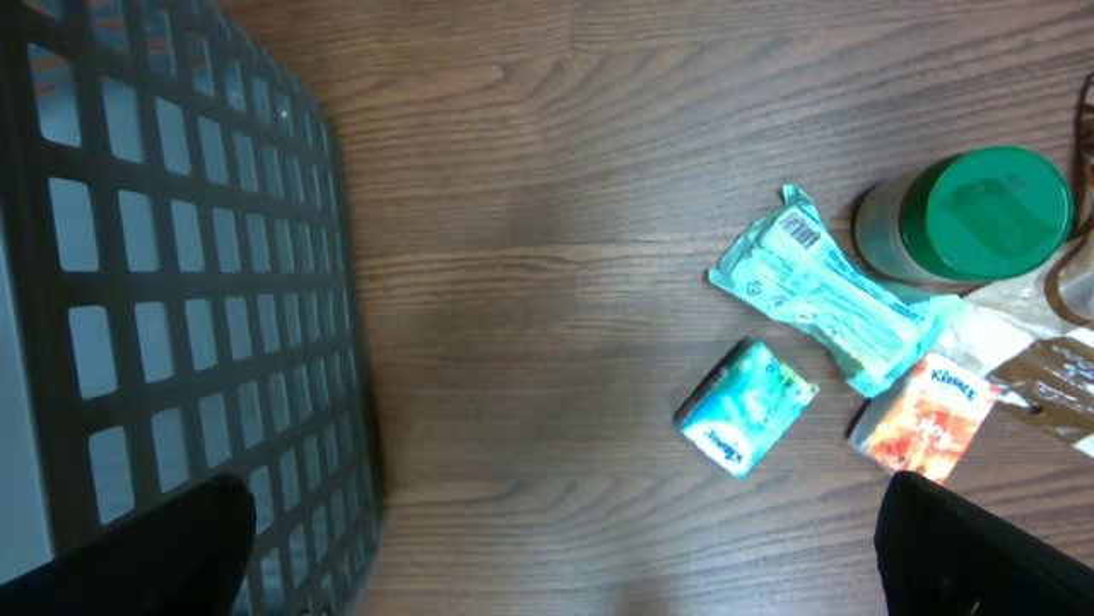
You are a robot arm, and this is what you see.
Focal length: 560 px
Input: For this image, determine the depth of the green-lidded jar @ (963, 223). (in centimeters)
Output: The camera is 26.7 cm from the green-lidded jar @ (963, 223).
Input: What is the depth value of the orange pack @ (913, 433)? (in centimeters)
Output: Close to 33.0 cm.
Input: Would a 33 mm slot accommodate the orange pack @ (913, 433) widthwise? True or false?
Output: false
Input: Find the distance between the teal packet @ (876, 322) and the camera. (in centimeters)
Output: Its depth is about 32.1 cm.
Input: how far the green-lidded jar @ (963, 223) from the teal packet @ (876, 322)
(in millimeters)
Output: About 74 mm apart.
